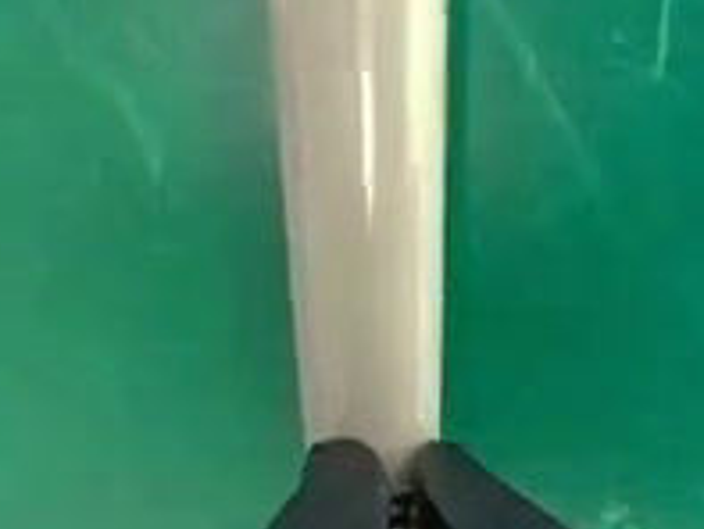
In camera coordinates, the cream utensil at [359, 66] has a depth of 10.0 cm.
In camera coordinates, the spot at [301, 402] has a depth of 11.0 cm.
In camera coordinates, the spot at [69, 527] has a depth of 11.8 cm.
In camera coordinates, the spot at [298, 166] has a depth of 10.4 cm.
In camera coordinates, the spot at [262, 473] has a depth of 11.4 cm.
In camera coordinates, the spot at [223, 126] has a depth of 10.8 cm.
